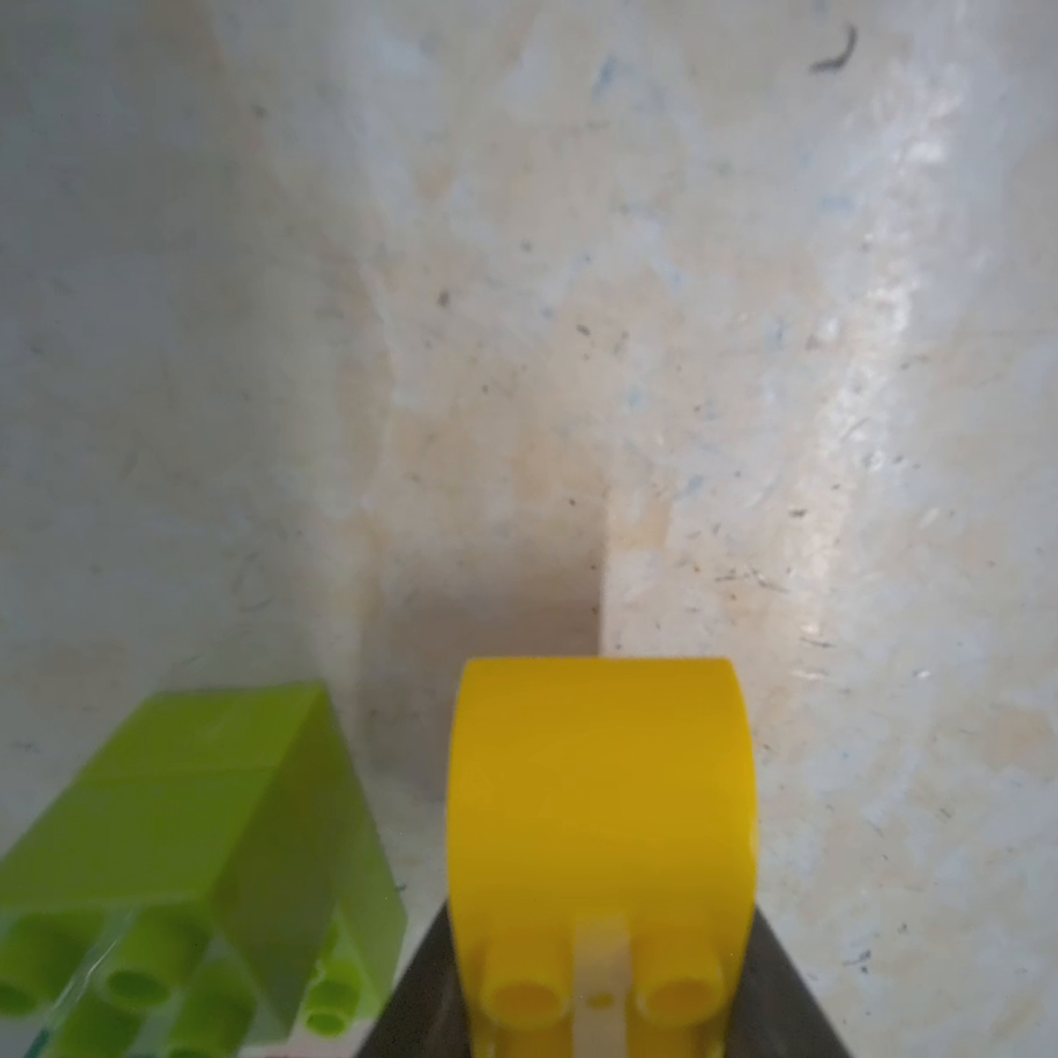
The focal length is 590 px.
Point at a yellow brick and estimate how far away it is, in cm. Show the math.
Pixel: (601, 807)
Edges: (447, 857), (757, 857)
Apparent size = 757 − 447 = 310 px
True size ≈ 3.5 cm
Distance = focal length × true size / apparent size = 590 × 3.5 / 310 = 6.7 cm
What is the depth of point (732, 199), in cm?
7.0
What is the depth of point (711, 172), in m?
0.068
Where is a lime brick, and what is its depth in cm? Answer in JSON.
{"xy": [192, 824], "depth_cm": 7.8}
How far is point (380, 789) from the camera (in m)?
0.111
